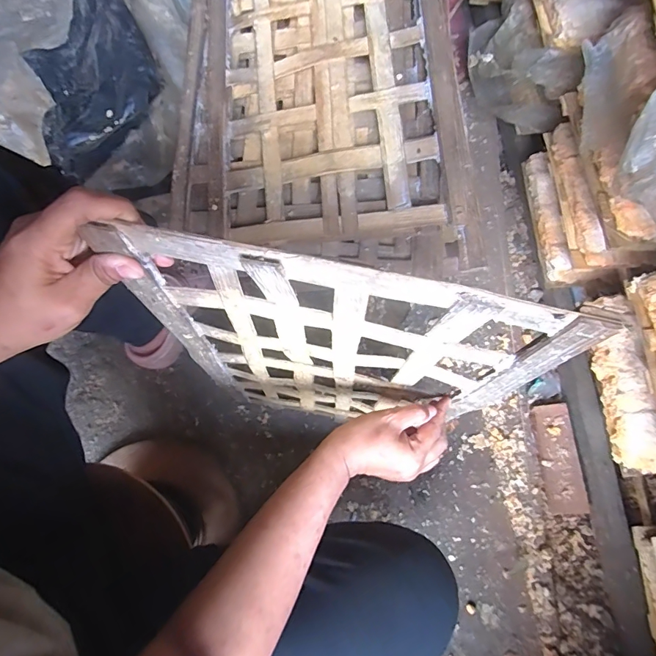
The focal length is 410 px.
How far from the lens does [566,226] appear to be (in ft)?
1.957

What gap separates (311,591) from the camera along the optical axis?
0.426 meters

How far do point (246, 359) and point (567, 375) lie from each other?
582 mm

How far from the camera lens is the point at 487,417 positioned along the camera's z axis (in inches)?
28.37

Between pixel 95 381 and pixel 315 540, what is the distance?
1.916ft

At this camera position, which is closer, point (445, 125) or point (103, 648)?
point (103, 648)

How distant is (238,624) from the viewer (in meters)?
0.322

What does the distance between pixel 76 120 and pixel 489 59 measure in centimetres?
76.3

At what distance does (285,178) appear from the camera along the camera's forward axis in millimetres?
550

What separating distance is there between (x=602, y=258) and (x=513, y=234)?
0.801ft

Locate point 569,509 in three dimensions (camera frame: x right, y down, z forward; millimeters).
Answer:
(394, 296, 675)

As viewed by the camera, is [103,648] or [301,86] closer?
[103,648]

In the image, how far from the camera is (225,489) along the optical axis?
0.695 m

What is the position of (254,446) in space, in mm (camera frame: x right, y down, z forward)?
(-131, 210, 735)

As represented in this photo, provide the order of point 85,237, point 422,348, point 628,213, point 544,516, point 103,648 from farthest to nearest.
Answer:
1. point 544,516
2. point 628,213
3. point 103,648
4. point 422,348
5. point 85,237

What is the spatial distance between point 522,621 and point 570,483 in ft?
0.741

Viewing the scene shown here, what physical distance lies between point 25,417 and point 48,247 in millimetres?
242

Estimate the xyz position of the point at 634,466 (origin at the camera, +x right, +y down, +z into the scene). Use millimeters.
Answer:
(365, 165, 493)

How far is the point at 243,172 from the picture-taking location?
57.1 cm

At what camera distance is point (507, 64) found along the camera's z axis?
0.624 m

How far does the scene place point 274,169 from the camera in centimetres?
56.0

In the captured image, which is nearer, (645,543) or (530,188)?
(645,543)

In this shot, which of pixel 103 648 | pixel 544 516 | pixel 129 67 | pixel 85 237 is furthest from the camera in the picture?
pixel 129 67
